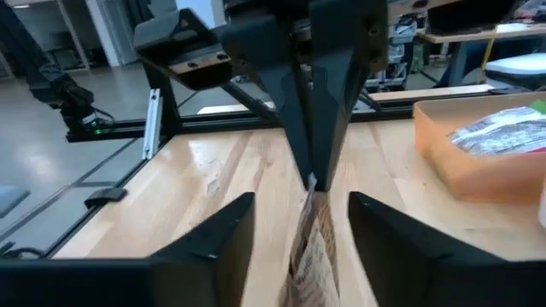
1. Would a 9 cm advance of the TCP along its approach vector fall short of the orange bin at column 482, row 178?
yes
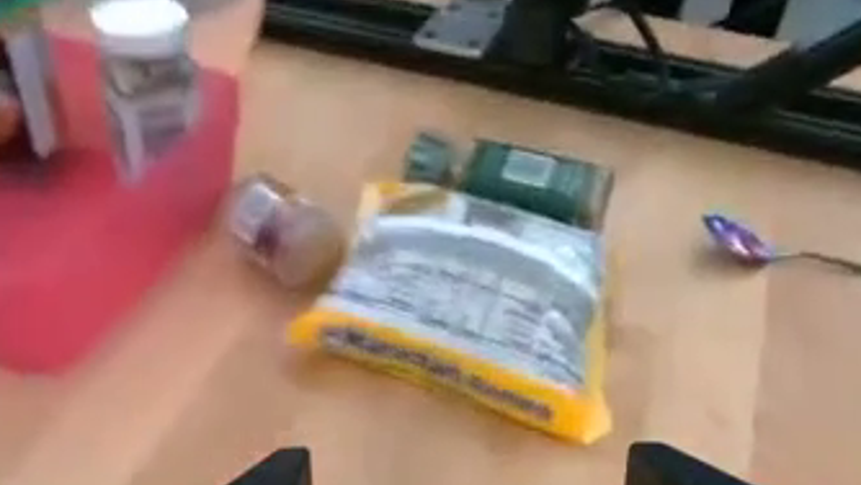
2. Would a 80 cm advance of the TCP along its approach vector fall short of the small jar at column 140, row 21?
no
